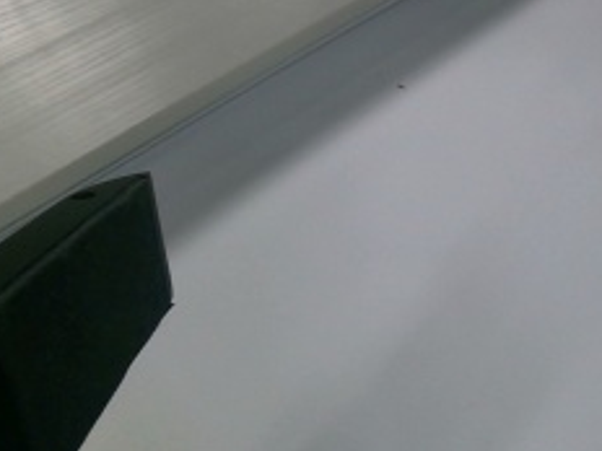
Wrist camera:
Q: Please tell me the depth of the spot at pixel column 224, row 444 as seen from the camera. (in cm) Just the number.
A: 15.9
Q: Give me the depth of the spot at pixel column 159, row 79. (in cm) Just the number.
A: 22.9
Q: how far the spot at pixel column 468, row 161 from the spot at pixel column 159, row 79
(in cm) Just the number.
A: 12.4
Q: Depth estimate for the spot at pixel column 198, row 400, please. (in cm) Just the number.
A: 16.7
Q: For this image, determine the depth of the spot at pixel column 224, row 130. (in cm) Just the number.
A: 23.1
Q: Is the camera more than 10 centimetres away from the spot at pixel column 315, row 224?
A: yes
